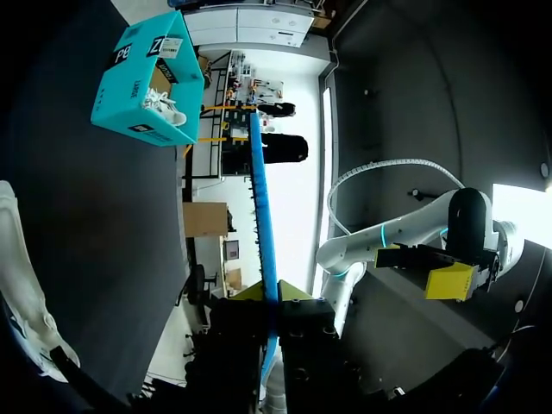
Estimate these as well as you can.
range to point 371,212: 2.984 metres
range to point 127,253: 0.376 metres
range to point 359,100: 2.833 metres
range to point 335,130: 2.861 metres
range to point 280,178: 3.233 metres
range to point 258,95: 2.901 metres
